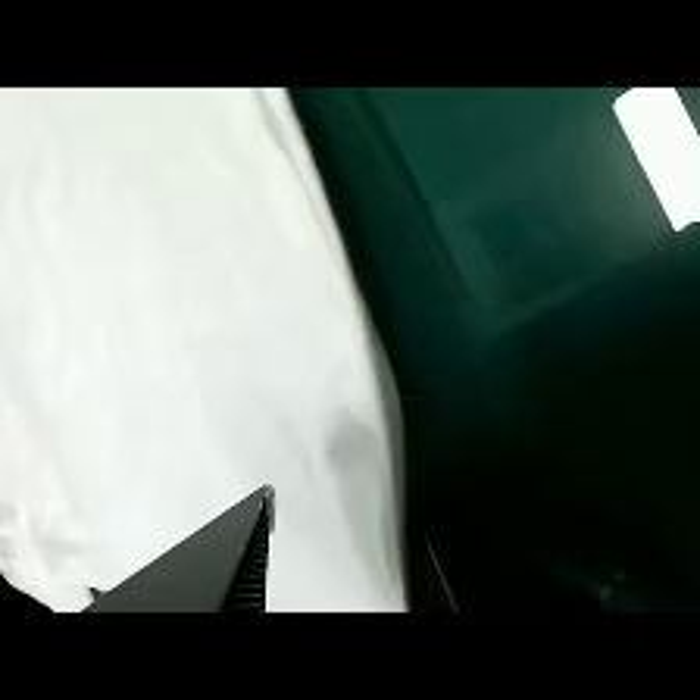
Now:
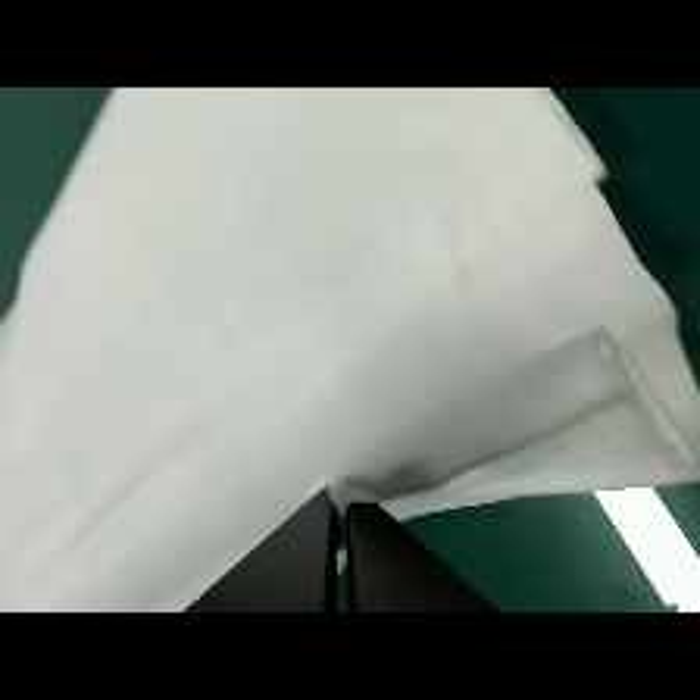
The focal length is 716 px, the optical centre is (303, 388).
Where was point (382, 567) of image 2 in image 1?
on the gripper
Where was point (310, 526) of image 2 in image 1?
on the gripper
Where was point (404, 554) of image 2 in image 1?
on the gripper
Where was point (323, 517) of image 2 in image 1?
on the gripper
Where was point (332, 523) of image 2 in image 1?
on the gripper
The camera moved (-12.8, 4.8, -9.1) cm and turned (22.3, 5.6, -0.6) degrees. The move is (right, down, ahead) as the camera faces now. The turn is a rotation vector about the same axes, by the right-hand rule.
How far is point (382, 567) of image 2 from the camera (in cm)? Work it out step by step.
Match in image 1: it moves with the camera, so can't triangulate
Estimated depth ≈ 14.4 cm
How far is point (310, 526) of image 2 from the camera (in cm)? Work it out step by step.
Match in image 1: it moves with the camera, so can't triangulate
Estimated depth ≈ 16.6 cm
